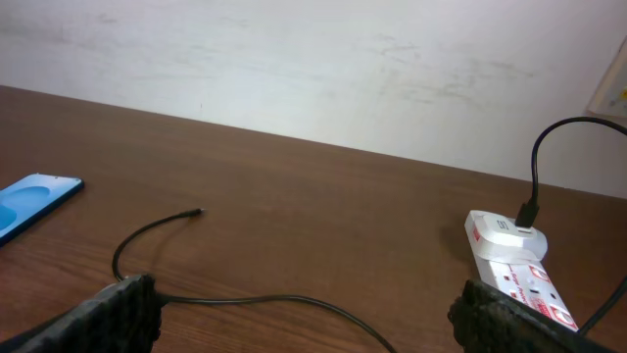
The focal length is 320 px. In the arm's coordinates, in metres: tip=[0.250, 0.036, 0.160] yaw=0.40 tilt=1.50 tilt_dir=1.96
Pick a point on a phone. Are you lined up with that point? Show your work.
Phone: pixel (35, 195)
Spot straight below the gripper: below the picture
Error right in the picture ~ -0.320 m
Error up in the picture ~ 0.253 m
Picture right, in the arm's axes = (cos(yaw), sin(yaw)) = (cos(0.40), sin(0.40)) = (0.921, 0.389)
Picture up, in the arm's axes = (-sin(yaw), cos(yaw)) = (-0.389, 0.921)
Move = error right * picture right + error up * picture up = -0.320 * (0.921, 0.389) + 0.253 * (-0.389, 0.921) = (-0.393, 0.109) m
Target = tip + move = (0.250, 0.036) + (-0.393, 0.109) = (-0.143, 0.145) m
Length of the move = sqrt((-0.393)**2 + 0.109**2) = 0.408 m
Lined up (within 0.02 m)? 0.408 >= 0.02, so no
